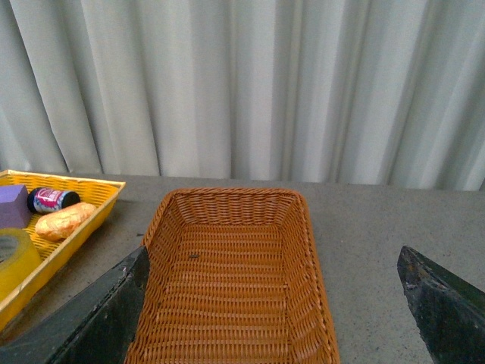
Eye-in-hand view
Would a person carrying the brown wicker basket at 235,295 over to the tape at 19,254 have to move it toward the right or the left side of the photo?
Answer: Left.
What's the vertical direction in the image for the gripper to retreat from the brown wicker basket at 235,295?
Answer: Up.
